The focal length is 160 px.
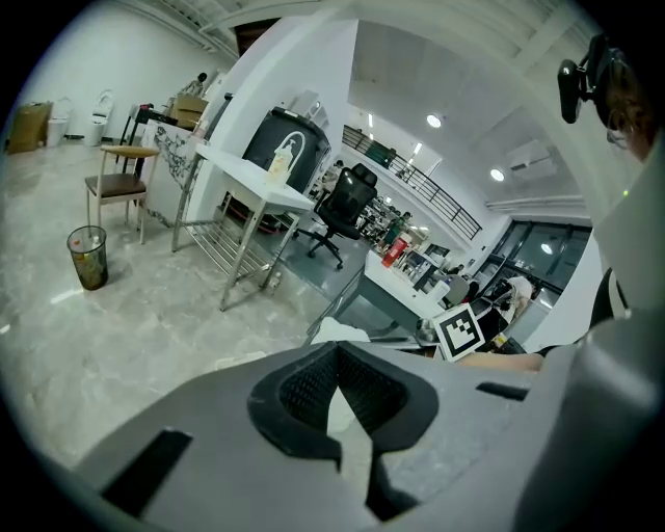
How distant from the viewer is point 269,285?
3.915ft

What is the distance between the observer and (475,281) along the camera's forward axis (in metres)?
4.14

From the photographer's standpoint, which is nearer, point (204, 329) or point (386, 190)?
point (204, 329)

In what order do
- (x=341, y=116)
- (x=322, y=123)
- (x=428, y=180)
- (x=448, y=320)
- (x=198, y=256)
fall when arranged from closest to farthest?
(x=448, y=320) → (x=198, y=256) → (x=322, y=123) → (x=341, y=116) → (x=428, y=180)

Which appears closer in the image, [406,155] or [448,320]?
[448,320]

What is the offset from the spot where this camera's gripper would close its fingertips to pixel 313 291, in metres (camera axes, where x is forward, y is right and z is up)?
(1.067, -0.168, -0.160)

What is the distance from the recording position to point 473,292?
4.02 metres

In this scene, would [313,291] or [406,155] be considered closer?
[313,291]

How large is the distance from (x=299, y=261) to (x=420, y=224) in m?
5.96

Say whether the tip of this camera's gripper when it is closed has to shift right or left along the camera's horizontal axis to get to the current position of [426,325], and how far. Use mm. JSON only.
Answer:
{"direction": "right", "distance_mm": 148}

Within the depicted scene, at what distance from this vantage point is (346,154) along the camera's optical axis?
5.73 m

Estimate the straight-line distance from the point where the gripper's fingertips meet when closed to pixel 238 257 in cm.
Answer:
77.4

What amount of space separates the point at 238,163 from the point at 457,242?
731.1 cm

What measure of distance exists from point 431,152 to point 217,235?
7.59 m

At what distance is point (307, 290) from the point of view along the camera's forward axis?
1.19 meters

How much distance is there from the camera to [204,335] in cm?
67.2

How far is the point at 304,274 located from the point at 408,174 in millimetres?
6595

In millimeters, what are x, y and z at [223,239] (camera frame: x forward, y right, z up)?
(1273, -1019, 222)

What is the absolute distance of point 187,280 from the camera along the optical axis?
83.6 cm

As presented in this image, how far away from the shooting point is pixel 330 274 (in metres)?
1.51

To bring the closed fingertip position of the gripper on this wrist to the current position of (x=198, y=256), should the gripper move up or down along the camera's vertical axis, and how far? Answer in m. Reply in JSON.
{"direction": "up", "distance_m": 0.113}

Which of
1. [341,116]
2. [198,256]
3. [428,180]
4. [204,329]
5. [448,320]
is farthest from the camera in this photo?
[428,180]

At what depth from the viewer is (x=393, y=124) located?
4.82 meters

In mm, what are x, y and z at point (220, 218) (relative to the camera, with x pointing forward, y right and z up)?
(1205, -1017, 402)

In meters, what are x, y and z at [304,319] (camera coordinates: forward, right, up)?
(1.256, -0.244, -0.468)

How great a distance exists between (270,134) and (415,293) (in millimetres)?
1642

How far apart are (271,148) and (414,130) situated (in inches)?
256.88
